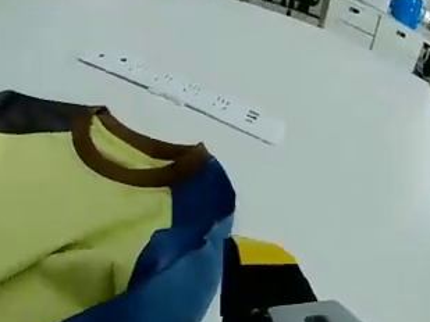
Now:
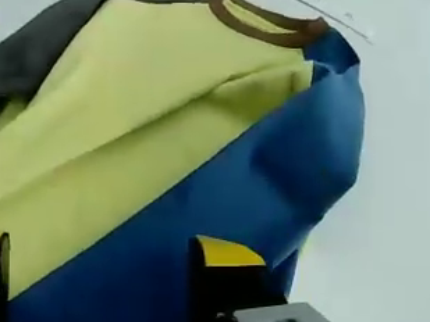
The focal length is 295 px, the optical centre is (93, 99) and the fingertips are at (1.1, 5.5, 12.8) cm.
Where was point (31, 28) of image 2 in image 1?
out of view
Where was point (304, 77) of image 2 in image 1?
[123, 271]
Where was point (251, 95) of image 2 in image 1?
[70, 278]
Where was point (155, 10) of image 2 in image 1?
[11, 144]
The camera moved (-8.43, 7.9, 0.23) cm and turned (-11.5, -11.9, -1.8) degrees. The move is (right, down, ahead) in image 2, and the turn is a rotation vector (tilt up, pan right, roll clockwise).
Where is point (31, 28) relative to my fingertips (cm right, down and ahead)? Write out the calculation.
Same point in image 1: out of view, so can't triangulate
Depth by eye ≈ 28.7 cm
Right of the camera ≈ -6.3 cm
Down from the camera ≈ -7.2 cm
From the fingertips = (right, down, depth) − fingertips = (-6.3, -7.2, 28.7) − (1.1, 5.5, 12.8) = (-7.4, -12.7, 15.9) cm
Between the fingers? no
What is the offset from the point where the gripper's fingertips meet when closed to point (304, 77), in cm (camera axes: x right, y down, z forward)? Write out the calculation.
Same point in image 1: (123, 271)
Lens distortion: too large to triangulate
Depth by eye ≈ 14.6 cm
Right of the camera ≈ 12.8 cm
Down from the camera ≈ -1.4 cm
From the fingertips = (right, down, depth) − fingertips = (12.8, -1.4, 14.6) − (1.1, 5.5, 12.8) = (11.7, -6.9, 1.8) cm
Between the fingers? no
